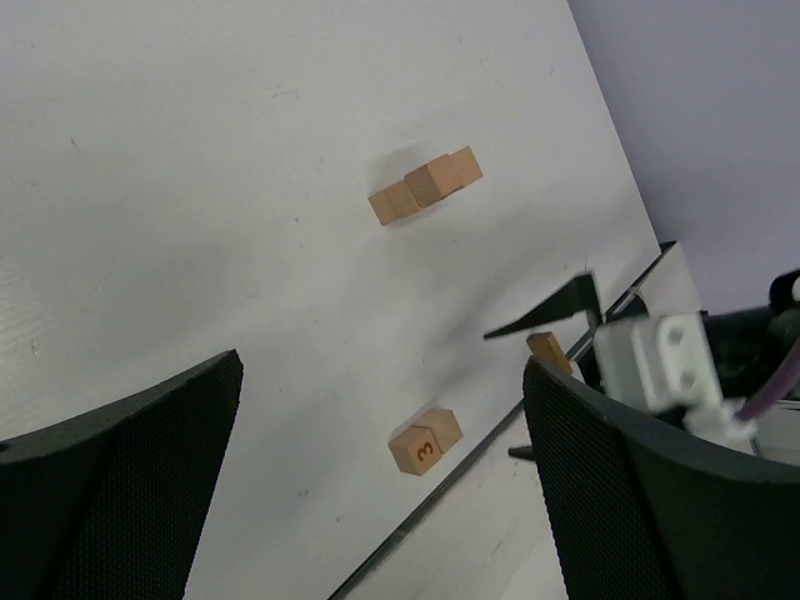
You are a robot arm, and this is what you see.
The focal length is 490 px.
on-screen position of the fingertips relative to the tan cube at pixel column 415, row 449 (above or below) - Above
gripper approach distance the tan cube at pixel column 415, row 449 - 9 centimetres
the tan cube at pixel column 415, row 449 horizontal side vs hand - Right
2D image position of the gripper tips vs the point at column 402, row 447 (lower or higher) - Higher
